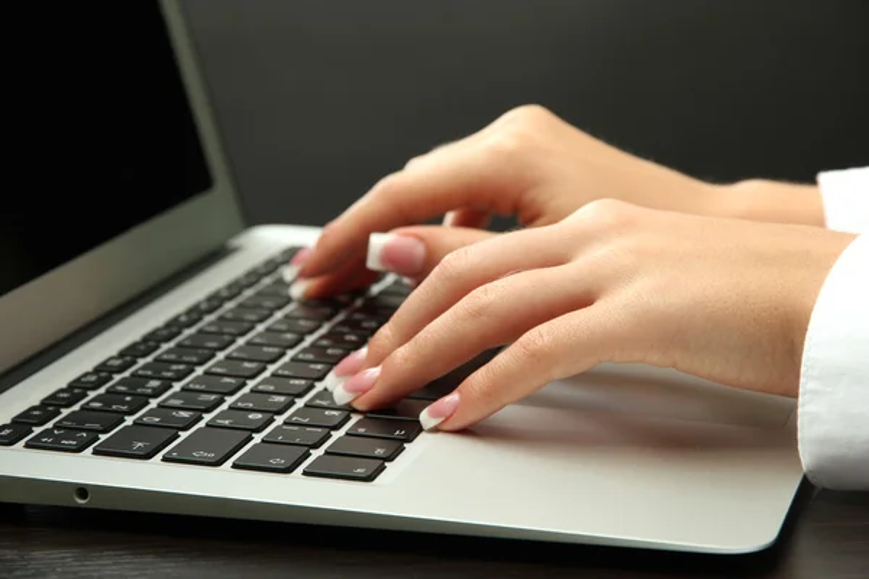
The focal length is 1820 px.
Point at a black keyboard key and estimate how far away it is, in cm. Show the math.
Pixel: (207, 446)
Edge pixels: (162, 458), (249, 437)
Span in pixels = sqrt((249 - 162)**2 + (458 - 437)**2) = 89 px
Physical span ~ 2.4 cm
Depth = focal length * physical span / span in pixels = 1820 * 2.4 / 89 = 49.1 cm
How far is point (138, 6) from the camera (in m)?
0.691
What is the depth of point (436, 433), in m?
0.500
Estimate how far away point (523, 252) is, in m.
0.524
